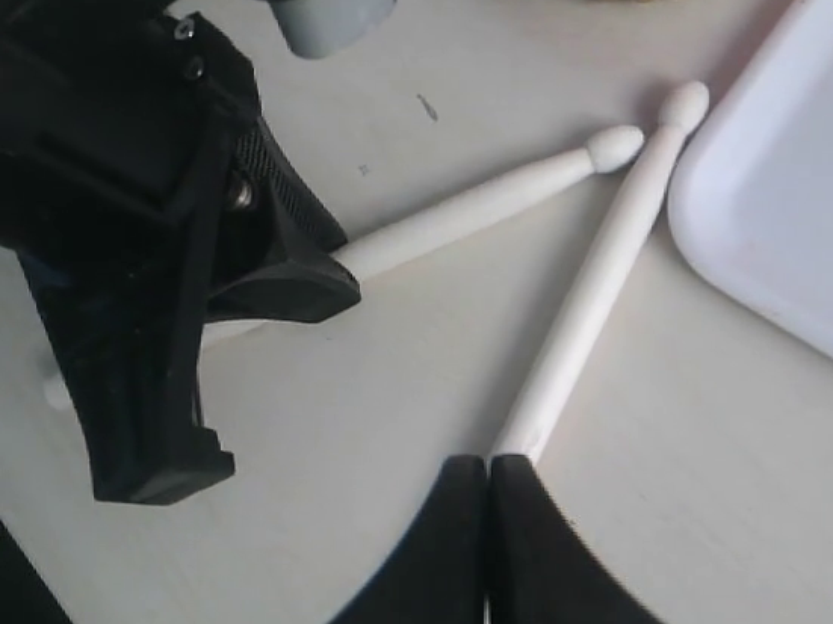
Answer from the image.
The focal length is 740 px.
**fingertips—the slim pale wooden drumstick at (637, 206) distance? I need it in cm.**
The distance separating the slim pale wooden drumstick at (637, 206) from the fingertips is 14.3cm.

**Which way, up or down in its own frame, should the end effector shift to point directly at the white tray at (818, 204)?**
For pointing at the white tray at (818, 204), the required vertical shift in the tool frame is up.

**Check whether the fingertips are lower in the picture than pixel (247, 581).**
No.

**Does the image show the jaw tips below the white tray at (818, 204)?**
Yes.

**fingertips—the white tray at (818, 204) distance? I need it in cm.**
The distance separating the white tray at (818, 204) from the fingertips is 16.1cm.

